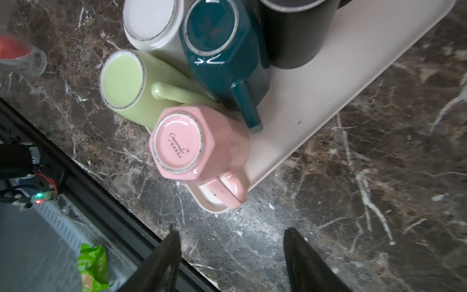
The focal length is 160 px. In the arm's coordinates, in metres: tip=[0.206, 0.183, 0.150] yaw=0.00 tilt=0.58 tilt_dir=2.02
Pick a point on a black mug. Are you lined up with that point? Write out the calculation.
Black mug: at (295, 37)
Going straight down, the gripper lands at: (259, 188)
Error right in the image ≈ 0.045 m
Error up in the image ≈ 0.155 m
Image right, in the arm's axes = (cos(yaw), sin(yaw)) = (cos(0.00), sin(0.00)) = (1.000, 0.000)
Image up, in the arm's axes = (-sin(yaw), cos(yaw)) = (0.000, 1.000)
Move = error right × image right + error up × image up = 0.045 × (1.000, 0.000) + 0.155 × (0.000, 1.000) = (0.045, 0.155) m
Goal = tip + move = (0.206, 0.183) + (0.045, 0.155) = (0.251, 0.338) m
Distance to move = √(0.045² + 0.155²) = 0.161 m
Lined up (within 0.02 m)? 0.161 ≥ 0.02, so no
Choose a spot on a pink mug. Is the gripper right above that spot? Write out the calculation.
Pink mug: at (192, 144)
Going straight down, the gripper lands at: (259, 188)
Error right in the image ≈ -0.040 m
Error up in the image ≈ 0.052 m
Image right, in the arm's axes = (cos(yaw), sin(yaw)) = (cos(0.00), sin(0.00)) = (1.000, 0.000)
Image up, in the arm's axes = (-sin(yaw), cos(yaw)) = (0.000, 1.000)
Move = error right × image right + error up × image up = -0.040 × (1.000, 0.000) + 0.052 × (0.000, 1.000) = (-0.040, 0.052) m
Goal = tip + move = (0.206, 0.183) + (-0.040, 0.052) = (0.166, 0.235) m
Distance to move = √((-0.040)² + 0.052²) = 0.066 m
Lined up (within 0.02 m)? 0.066 ≥ 0.02, so no
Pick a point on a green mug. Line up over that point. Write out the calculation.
Green mug: at (126, 81)
Going straight down, the gripper lands at: (259, 188)
Error right in the image ≈ -0.117 m
Error up in the image ≈ 0.112 m
Image right, in the arm's axes = (cos(yaw), sin(yaw)) = (cos(0.00), sin(0.00)) = (1.000, 0.000)
Image up, in the arm's axes = (-sin(yaw), cos(yaw)) = (0.000, 1.000)
Move = error right × image right + error up × image up = -0.117 × (1.000, 0.000) + 0.112 × (0.000, 1.000) = (-0.117, 0.112) m
Goal = tip + move = (0.206, 0.183) + (-0.117, 0.112) = (0.089, 0.295) m
Distance to move = √((-0.117)² + 0.112²) = 0.162 m
Lined up before the move (within 0.02 m)? 0.162 ≥ 0.02, so no
